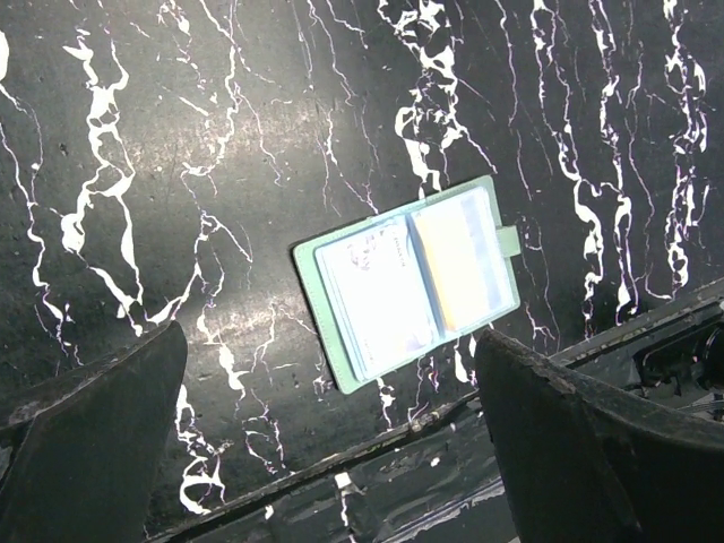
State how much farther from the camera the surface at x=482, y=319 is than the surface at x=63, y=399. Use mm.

279 millimeters

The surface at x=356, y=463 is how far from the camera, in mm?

341 millimeters

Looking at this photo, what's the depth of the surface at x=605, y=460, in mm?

80 millimeters

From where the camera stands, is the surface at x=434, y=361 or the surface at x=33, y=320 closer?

The surface at x=33, y=320

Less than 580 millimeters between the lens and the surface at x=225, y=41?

Yes

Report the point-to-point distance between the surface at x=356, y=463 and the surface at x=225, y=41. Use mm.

285 millimeters

